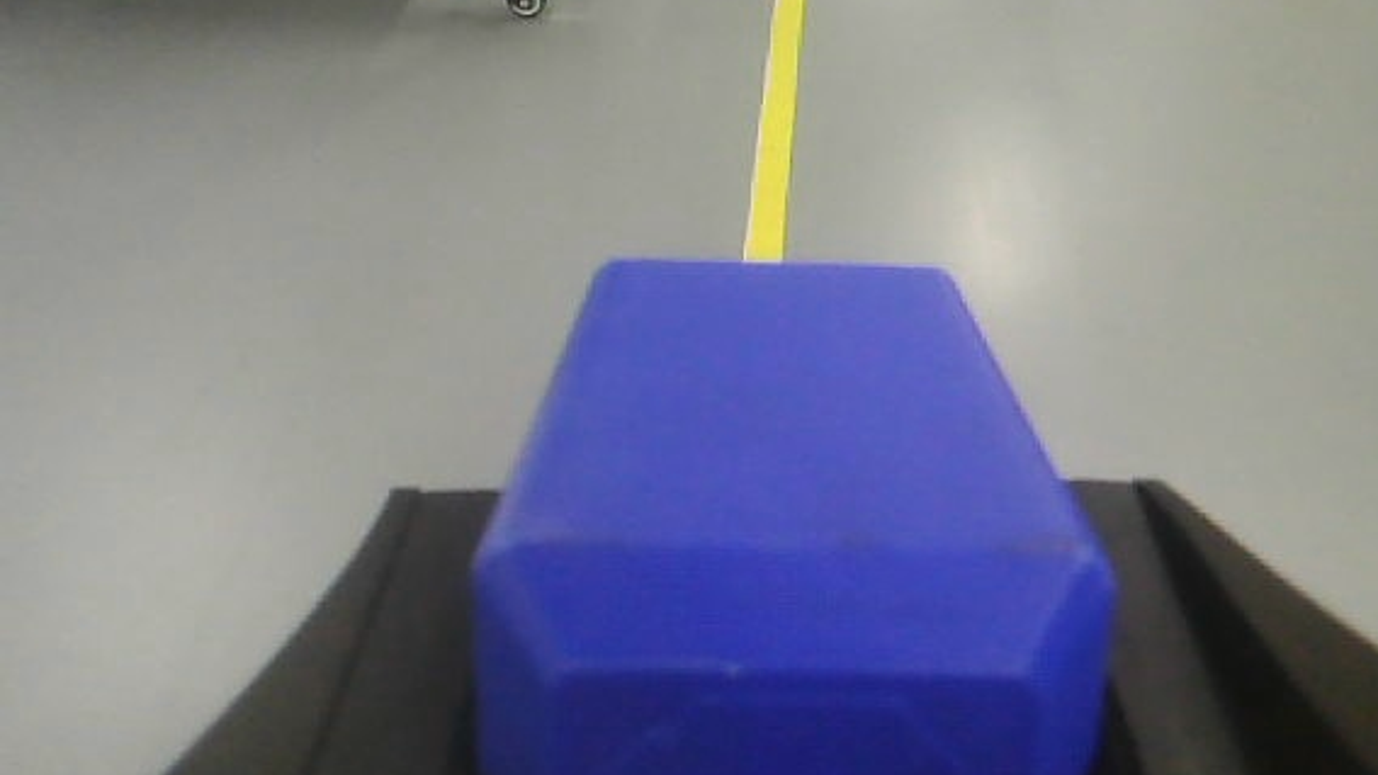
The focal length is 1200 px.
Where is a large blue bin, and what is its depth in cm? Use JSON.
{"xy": [795, 581], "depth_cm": 7.6}
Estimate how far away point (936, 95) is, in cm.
207.6
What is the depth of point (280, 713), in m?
0.08
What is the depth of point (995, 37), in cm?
222.6
